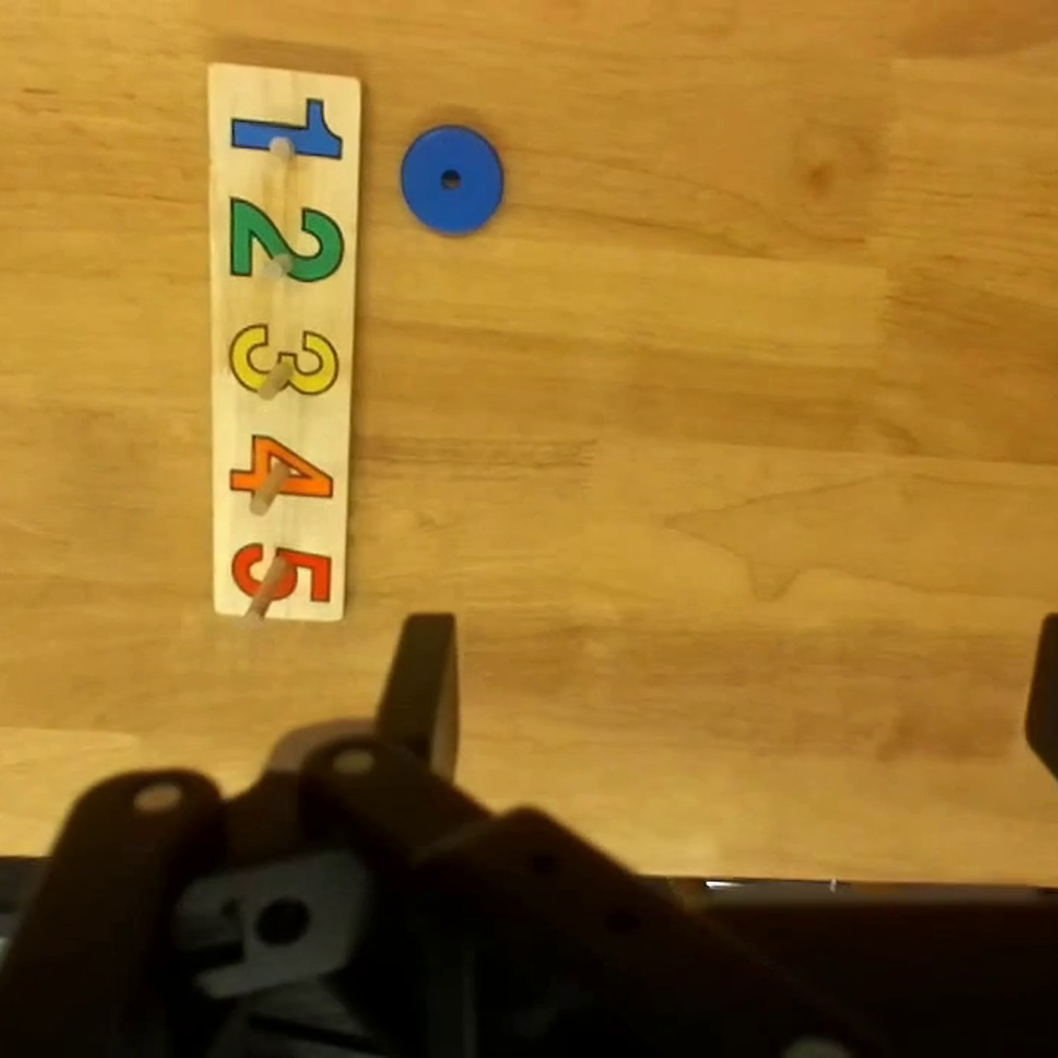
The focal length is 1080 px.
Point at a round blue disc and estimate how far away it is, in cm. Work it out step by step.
Position in the image: (453, 207)
Opposite edges: (452, 125), (452, 235)
Span in pixels = 235 - 125 = 110 px
Physical span ≈ 4.0 cm
Distance from the camera = focal length · physical span / span in pixels = 1080 · 4.0 / 110 = 39.3 cm
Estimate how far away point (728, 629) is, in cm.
48.8
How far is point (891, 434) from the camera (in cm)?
45.6
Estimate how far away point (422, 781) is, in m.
0.110
